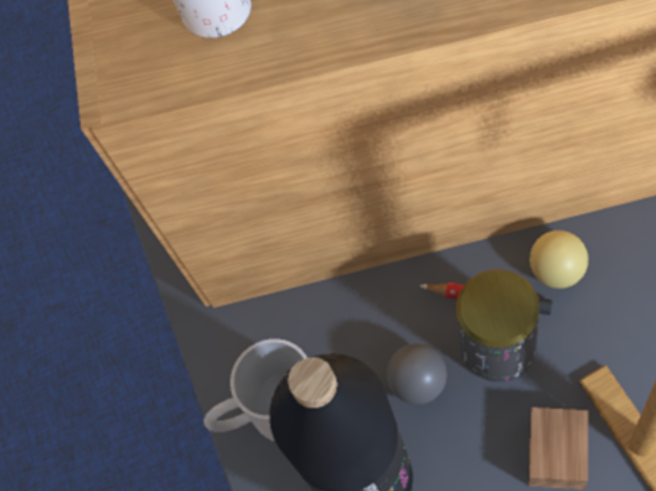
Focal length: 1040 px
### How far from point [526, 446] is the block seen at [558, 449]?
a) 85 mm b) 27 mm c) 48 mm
c)

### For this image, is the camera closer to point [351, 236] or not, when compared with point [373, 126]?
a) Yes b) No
b)

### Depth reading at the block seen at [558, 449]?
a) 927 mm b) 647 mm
a)

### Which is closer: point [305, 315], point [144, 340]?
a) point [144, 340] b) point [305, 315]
b)

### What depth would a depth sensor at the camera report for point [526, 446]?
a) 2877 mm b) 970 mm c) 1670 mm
b)

